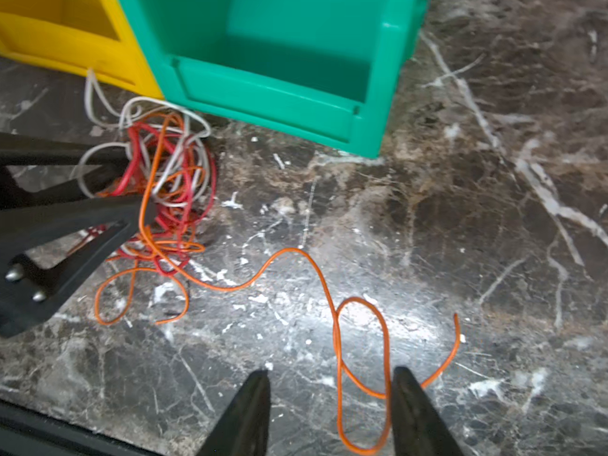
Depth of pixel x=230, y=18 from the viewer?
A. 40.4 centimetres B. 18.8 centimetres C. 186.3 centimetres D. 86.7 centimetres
B
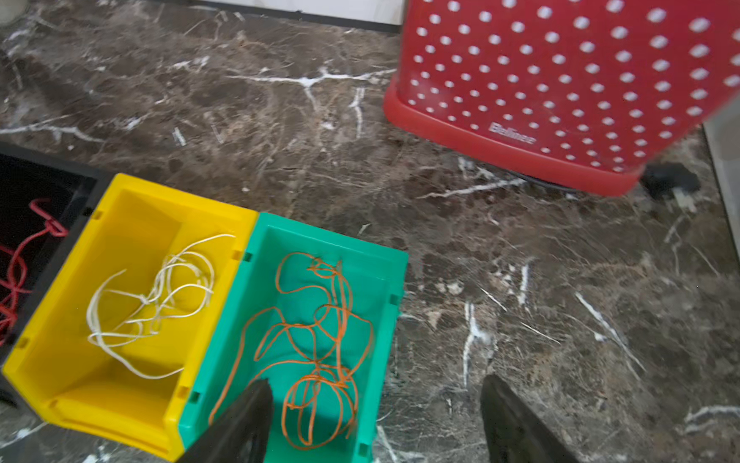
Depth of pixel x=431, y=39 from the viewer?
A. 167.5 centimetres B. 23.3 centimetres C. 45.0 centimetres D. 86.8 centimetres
B
